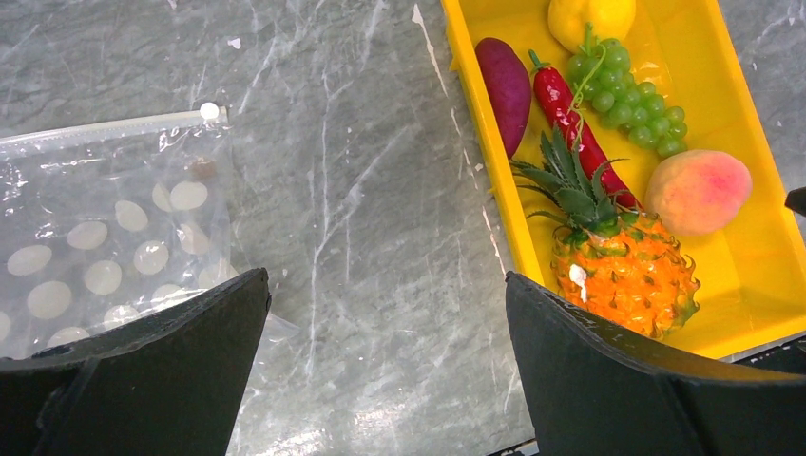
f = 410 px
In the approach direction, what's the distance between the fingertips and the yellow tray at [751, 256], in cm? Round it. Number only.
15
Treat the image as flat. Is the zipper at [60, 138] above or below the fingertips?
above
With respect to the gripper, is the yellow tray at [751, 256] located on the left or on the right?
right
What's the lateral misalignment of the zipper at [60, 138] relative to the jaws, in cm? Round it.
left 30
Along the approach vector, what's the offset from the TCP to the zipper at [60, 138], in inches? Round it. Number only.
8
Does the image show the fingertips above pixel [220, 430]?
yes
